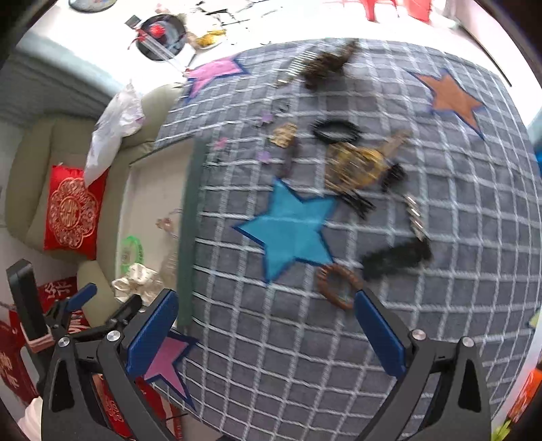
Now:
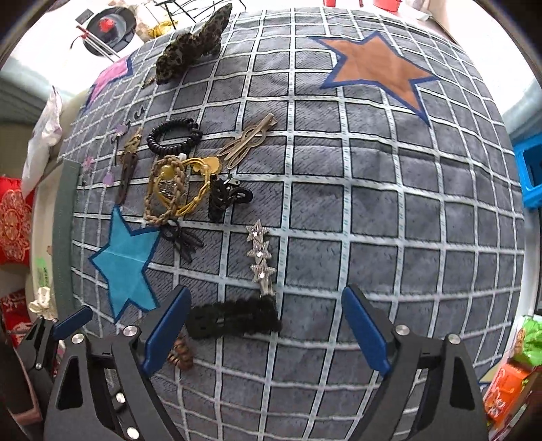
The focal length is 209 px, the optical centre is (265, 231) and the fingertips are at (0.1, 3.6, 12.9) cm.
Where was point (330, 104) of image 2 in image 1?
[435, 127]
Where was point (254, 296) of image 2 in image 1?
[414, 242]
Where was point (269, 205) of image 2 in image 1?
[413, 185]
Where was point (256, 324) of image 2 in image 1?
[415, 259]
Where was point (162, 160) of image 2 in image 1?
[337, 146]
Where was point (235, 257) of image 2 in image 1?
[398, 216]
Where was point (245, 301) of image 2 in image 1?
[410, 245]
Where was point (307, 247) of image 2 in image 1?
[436, 210]
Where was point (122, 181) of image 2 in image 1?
[284, 160]
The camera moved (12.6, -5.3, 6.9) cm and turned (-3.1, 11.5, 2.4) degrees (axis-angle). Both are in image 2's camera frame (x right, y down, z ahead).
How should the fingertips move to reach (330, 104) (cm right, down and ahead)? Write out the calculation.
Match in image 1: (435, 127)
Lens distortion: too large to triangulate
Depth ≈ 14.8 cm
Right of the camera ≈ 5.6 cm
Down from the camera ≈ -10.8 cm
From the fingertips = (right, down, depth) - fingertips = (5.6, -10.8, 14.8) - (0.1, 3.6, 12.9) = (5.5, -14.4, 1.9) cm
Between the fingers? no
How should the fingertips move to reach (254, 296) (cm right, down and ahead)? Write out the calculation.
Match in image 1: (414, 242)
Lens distortion: too large to triangulate
Depth ≈ 14.6 cm
Right of the camera ≈ -0.8 cm
Down from the camera ≈ 4.7 cm
From the fingertips = (right, down, depth) - fingertips = (-0.8, 4.7, 14.6) - (0.1, 3.6, 12.9) = (-0.9, 1.1, 1.7) cm
Between the fingers? maybe
